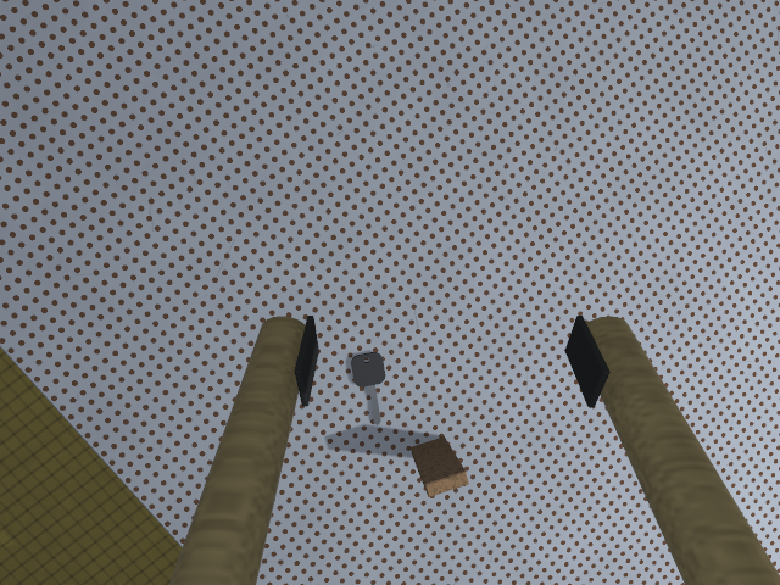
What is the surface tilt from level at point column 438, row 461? 90 deg.
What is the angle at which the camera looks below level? 82 deg.
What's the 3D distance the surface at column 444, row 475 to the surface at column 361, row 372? 92 mm.
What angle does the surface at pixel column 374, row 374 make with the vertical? 90 deg.
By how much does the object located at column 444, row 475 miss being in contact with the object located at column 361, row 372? 31 mm.
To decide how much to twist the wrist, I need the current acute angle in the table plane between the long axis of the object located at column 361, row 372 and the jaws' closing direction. 81 deg.
